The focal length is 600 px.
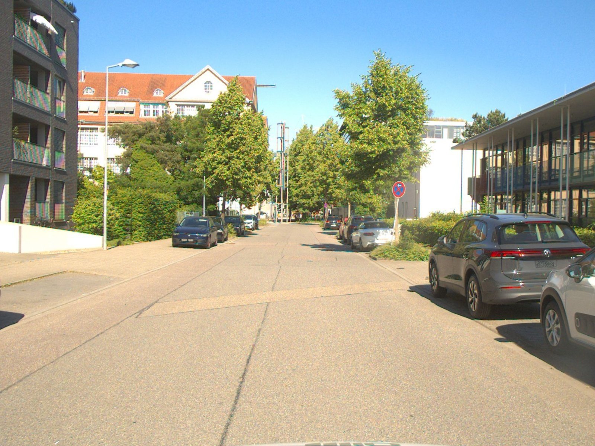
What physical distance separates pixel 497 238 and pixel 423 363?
11.4 feet

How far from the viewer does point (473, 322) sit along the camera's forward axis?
9333 mm

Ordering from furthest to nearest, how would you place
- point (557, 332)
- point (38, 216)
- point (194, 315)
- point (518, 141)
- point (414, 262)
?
point (518, 141)
point (38, 216)
point (414, 262)
point (194, 315)
point (557, 332)

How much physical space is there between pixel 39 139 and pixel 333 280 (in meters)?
25.6

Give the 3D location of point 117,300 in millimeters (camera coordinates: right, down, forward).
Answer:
(-3407, 1393, 11540)

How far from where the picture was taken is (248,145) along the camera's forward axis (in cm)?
3827

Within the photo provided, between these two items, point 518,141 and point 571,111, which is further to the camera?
point 518,141

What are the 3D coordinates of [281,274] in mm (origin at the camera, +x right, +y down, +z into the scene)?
(-435, 1356, 16703)

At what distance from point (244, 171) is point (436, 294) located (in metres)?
27.8

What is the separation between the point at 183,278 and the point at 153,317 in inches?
234

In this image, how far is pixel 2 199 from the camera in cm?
2976

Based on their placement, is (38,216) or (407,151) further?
(38,216)

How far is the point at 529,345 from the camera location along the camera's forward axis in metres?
7.53

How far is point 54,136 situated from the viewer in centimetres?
3499

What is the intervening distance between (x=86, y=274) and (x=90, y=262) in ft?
11.4

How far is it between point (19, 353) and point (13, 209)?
2790 centimetres

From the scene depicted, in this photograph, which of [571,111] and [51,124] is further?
[51,124]

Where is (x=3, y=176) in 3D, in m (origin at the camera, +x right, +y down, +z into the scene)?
(-14.22, -2.14, 29.68)

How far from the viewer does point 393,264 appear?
20671 millimetres

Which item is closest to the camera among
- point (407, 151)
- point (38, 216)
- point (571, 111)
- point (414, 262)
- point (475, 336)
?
point (475, 336)

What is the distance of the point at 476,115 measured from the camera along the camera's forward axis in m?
75.3

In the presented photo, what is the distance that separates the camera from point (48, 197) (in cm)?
3468

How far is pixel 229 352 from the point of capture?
6983 mm
